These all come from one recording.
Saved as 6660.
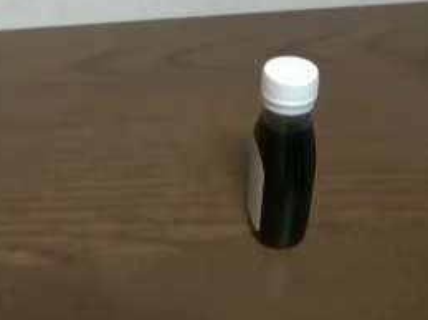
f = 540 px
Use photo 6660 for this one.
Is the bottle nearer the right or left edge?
right
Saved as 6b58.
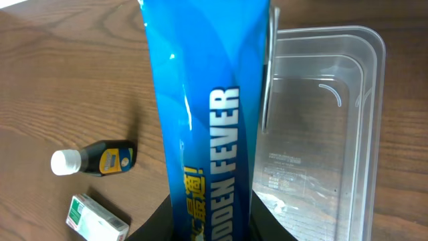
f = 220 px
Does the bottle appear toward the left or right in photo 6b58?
left
